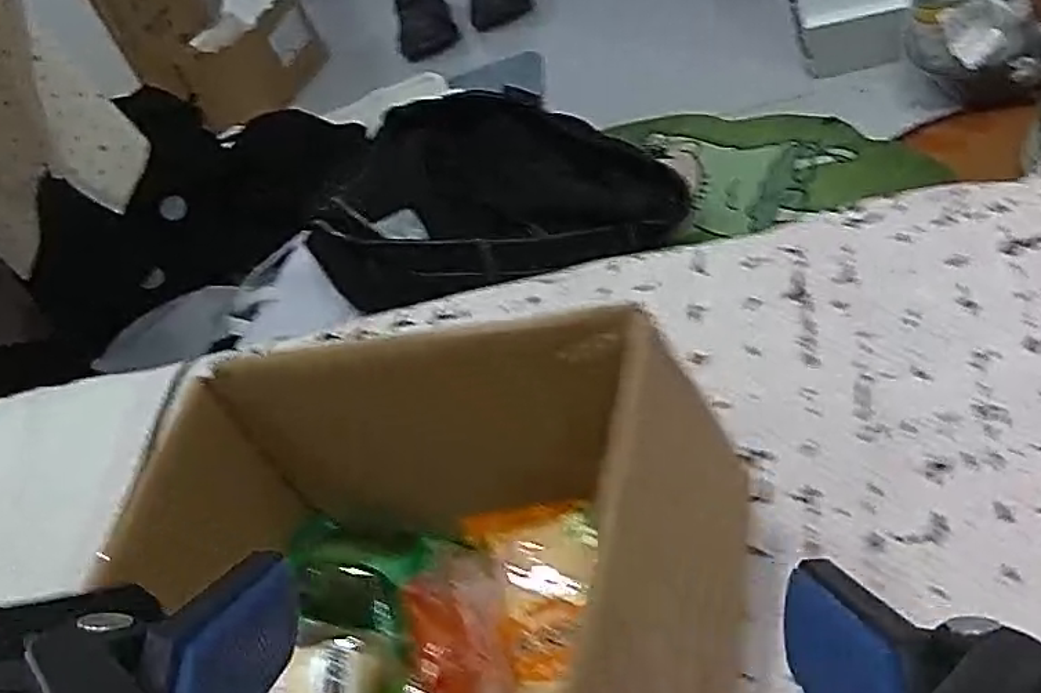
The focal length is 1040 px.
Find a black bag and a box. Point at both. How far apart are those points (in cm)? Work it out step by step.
Black bag: at (512, 189), depth ≈ 107.7 cm
Box: at (436, 427), depth ≈ 30.7 cm
Offset in the image plane ≈ 17.2 cm
Depth offset = 107.7 − 30.7 = 77.0 cm
Total distance = √(offset in the image plane² + depth offset²) = √(17.2² + 77.0²) = 78.9 cm
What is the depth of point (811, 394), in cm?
34.7
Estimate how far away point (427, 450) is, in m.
0.31
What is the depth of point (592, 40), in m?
1.64
